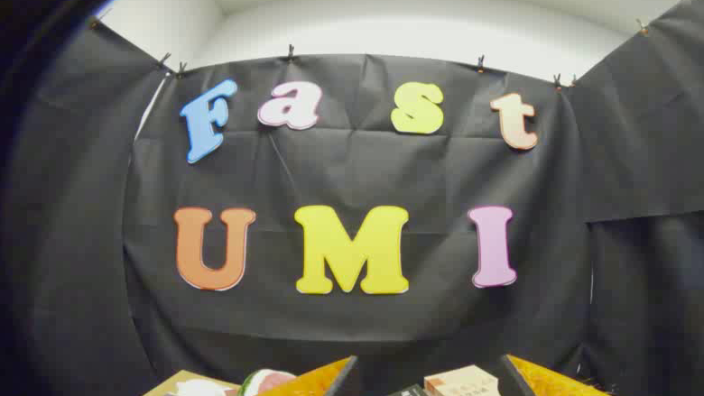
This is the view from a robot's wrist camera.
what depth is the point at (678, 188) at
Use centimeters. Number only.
42.6

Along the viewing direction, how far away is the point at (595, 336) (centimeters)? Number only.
66.8

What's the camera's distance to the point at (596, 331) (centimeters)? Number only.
67.3

